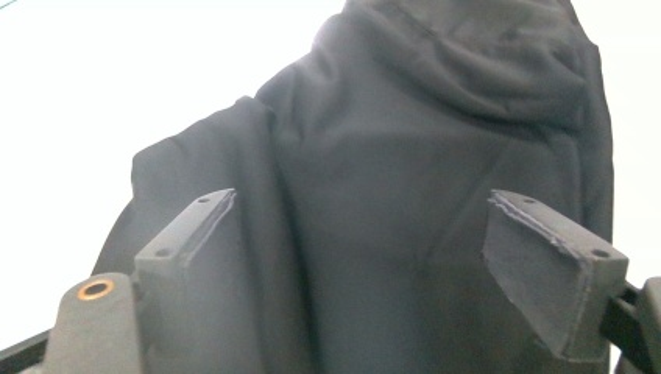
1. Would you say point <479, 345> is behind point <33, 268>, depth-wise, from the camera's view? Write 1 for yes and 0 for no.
0
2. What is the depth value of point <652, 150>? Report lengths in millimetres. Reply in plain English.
Maybe 173 mm.
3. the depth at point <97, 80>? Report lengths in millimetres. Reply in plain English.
253 mm or so.
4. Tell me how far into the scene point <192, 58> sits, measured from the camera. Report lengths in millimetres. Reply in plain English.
Roughly 257 mm from the viewpoint.
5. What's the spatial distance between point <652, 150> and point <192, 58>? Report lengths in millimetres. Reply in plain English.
Best guess: 294 mm.
